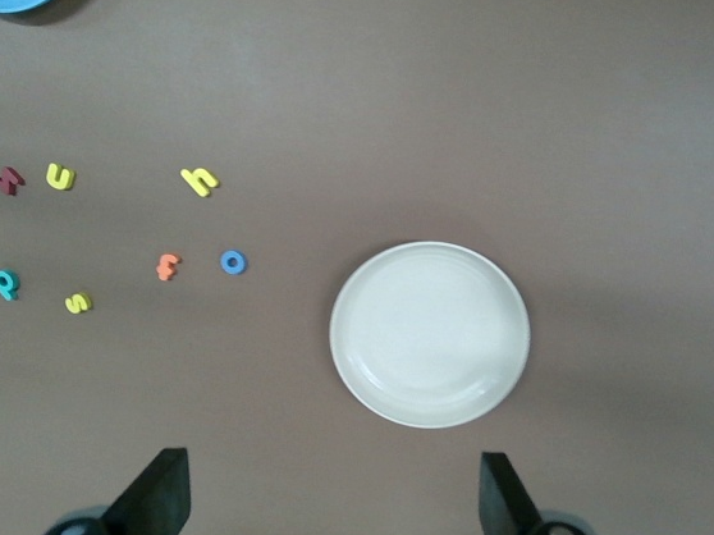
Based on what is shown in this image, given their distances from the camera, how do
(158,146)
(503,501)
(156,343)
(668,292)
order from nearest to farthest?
(503,501) < (668,292) < (158,146) < (156,343)

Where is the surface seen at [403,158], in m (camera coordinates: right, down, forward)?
(0.046, -0.107, 0.488)

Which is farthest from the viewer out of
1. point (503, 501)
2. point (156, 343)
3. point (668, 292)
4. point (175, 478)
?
point (156, 343)

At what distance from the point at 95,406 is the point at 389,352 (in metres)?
0.367

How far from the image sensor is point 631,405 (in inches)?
19.83

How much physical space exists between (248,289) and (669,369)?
0.447 metres

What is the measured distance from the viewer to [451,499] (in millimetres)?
555

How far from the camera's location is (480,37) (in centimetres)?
45.7

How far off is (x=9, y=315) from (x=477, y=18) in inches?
23.92

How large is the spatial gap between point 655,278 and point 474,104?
247 mm

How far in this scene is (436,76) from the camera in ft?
1.538

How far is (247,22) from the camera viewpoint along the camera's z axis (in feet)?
1.588

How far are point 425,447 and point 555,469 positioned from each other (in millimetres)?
145

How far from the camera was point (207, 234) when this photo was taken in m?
0.534

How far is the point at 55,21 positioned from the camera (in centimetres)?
51.1

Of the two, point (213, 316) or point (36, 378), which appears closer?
point (213, 316)

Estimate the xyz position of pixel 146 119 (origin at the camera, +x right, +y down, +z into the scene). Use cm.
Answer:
(-21.6, -15.2, 51.8)

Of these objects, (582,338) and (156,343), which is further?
(156,343)

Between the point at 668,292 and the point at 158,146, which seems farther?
the point at 158,146

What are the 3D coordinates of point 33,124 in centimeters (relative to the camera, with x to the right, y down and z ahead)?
(-34.3, -15.1, 53.6)

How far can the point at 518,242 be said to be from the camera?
0.488 meters

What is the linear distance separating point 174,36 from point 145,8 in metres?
0.039

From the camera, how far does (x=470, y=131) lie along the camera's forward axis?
0.475 m
